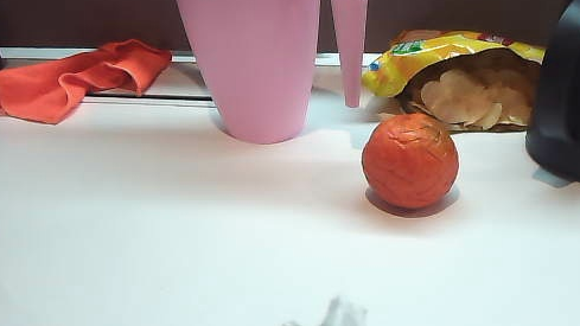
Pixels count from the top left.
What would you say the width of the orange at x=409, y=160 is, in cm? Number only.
7.1
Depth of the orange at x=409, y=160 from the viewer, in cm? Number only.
38.8
